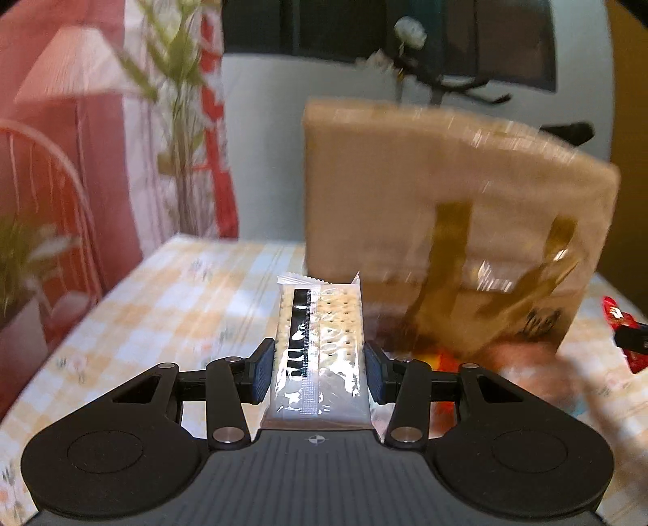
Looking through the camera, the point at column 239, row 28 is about 97.6 centimeters away.
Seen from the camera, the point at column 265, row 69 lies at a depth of 99.8 centimeters.
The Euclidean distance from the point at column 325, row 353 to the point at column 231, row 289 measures 29.8 centimeters.
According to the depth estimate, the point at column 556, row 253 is 20.6 centimeters from the camera.
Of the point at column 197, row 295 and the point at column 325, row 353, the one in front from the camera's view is the point at column 325, row 353.
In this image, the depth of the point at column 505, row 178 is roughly 18.6 centimeters.
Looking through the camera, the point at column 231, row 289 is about 40.1 centimeters away.
